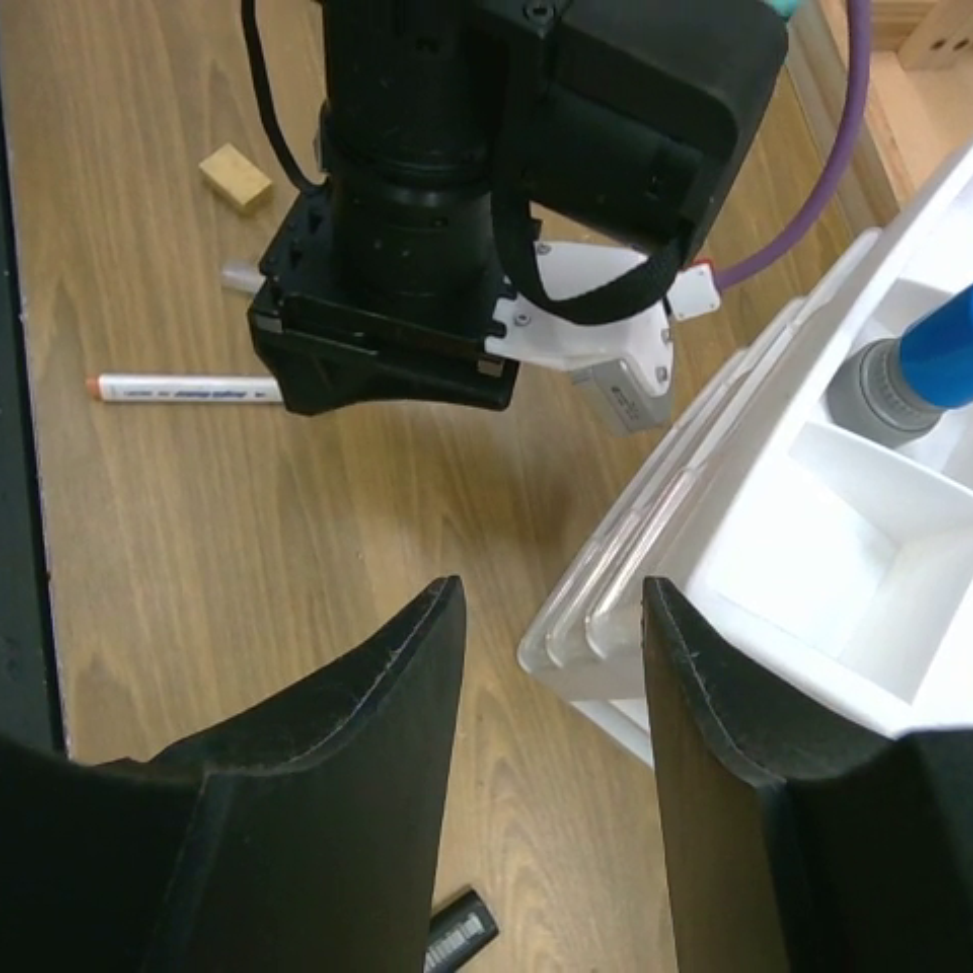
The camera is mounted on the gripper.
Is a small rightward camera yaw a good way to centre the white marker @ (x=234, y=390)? No
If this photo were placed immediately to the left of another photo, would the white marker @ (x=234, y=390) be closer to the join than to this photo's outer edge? No
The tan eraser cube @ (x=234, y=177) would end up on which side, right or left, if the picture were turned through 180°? Right
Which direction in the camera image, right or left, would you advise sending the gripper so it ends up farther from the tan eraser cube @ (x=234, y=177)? Right
